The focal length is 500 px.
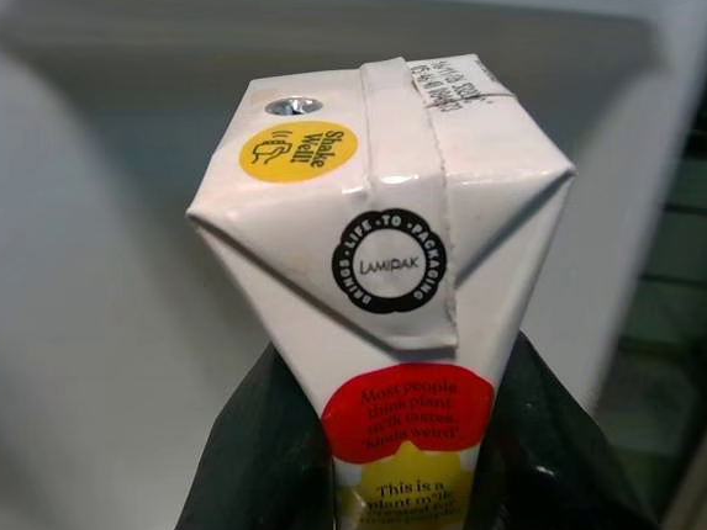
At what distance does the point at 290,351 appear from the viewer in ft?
0.202

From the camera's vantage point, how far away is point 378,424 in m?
0.062

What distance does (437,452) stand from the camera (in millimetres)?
63

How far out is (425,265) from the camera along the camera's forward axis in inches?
2.32

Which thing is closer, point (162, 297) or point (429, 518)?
point (429, 518)

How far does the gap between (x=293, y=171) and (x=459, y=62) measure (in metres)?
0.049

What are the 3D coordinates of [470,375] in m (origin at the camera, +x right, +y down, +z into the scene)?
(0.014, 0.013, 0.061)

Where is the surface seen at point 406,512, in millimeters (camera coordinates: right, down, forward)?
(7, 33, 67)

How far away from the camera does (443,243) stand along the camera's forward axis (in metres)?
0.059

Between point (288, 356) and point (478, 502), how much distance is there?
0.105ft

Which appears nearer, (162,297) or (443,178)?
(443,178)

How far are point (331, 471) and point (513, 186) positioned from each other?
4.2 cm

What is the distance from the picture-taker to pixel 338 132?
0.231ft

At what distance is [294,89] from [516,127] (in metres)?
0.041

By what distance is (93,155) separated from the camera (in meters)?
0.162

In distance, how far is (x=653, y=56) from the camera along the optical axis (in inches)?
6.13

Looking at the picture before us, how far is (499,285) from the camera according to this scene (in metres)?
0.061

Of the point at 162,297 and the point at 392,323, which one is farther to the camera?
the point at 162,297

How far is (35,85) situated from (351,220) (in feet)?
0.443

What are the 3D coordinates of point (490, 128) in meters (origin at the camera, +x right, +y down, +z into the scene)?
(0.019, -0.019, 0.069)

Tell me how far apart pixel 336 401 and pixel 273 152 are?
0.110 feet
